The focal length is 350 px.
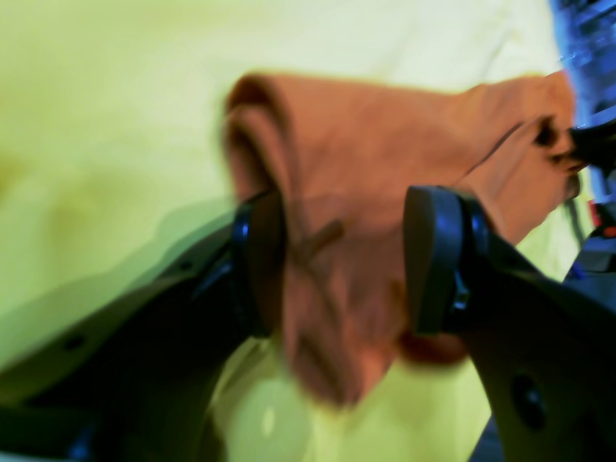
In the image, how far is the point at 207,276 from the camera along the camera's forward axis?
85 mm

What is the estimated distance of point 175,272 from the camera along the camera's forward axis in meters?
0.084

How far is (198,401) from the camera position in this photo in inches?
3.30

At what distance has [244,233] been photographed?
89 millimetres

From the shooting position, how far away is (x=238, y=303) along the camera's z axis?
93mm

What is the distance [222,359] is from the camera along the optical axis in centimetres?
9.2

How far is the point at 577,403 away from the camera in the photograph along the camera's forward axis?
2.05 inches

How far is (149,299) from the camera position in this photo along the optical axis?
0.073 m

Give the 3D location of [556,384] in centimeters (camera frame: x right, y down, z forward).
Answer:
(4.5, 2.8, 5.7)

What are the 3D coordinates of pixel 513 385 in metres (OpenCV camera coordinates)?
(0.044, 0.033, 0.069)

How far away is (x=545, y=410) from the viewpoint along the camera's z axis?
0.060 metres

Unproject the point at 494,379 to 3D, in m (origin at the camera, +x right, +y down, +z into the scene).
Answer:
(0.044, 0.035, 0.077)
